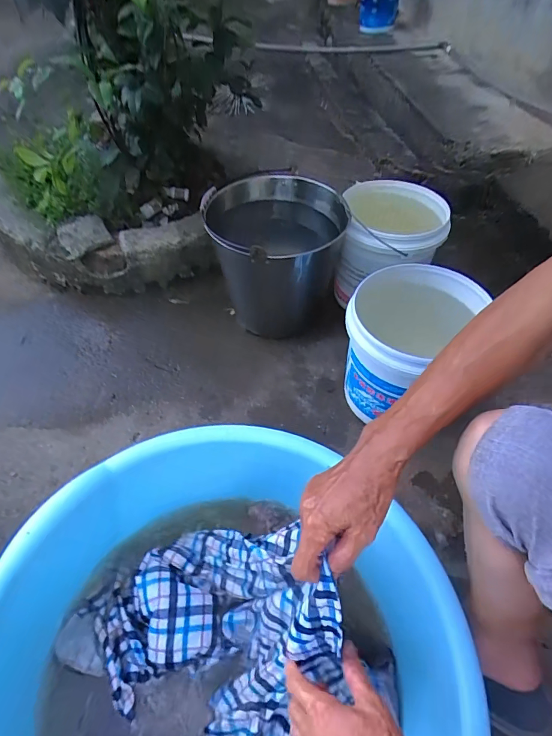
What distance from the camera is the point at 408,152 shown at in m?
2.338

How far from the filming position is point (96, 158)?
3.604ft

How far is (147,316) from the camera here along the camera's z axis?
1087 mm

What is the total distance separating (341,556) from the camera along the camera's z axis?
0.352 m

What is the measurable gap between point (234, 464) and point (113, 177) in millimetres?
854

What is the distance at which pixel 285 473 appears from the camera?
2.141 feet

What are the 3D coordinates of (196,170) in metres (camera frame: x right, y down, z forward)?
(-0.245, -0.607, 1.238)

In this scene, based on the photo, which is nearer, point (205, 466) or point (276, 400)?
point (205, 466)

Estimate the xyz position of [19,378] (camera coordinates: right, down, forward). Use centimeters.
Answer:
(-60.3, 2.5, 94.5)

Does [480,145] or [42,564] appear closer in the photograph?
[42,564]

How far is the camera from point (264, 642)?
1.683ft

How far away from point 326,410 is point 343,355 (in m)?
0.160

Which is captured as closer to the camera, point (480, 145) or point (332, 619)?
point (332, 619)

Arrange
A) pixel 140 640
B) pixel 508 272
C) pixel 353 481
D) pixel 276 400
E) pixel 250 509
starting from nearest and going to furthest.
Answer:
1. pixel 353 481
2. pixel 140 640
3. pixel 250 509
4. pixel 276 400
5. pixel 508 272

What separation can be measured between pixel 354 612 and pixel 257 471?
0.807ft

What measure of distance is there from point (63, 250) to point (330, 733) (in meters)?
1.088

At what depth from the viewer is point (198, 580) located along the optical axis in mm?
588

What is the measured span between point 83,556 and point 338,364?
657 mm

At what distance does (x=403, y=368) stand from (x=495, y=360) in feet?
1.153

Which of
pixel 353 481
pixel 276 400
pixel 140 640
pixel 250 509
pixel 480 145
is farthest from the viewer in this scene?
pixel 480 145

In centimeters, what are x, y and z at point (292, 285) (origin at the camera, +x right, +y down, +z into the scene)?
(4.2, -21.0, 102.5)

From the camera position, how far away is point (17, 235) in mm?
1030

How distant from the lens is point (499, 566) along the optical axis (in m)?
0.366
